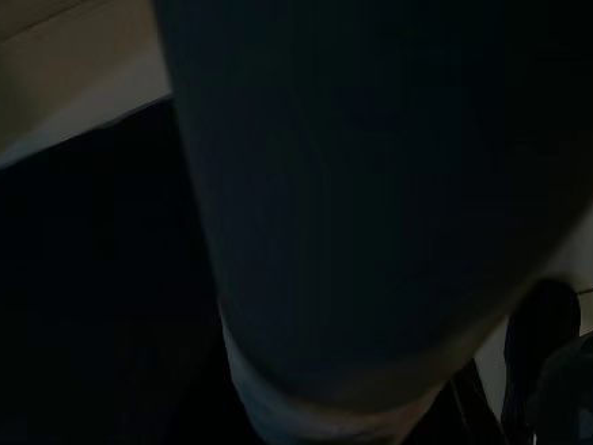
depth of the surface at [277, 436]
6.4 centimetres.
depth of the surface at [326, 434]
6.2 centimetres.
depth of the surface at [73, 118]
67.9 centimetres.
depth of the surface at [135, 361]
65.3 centimetres.
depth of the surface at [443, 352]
5.6 centimetres.
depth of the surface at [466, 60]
3.8 centimetres.
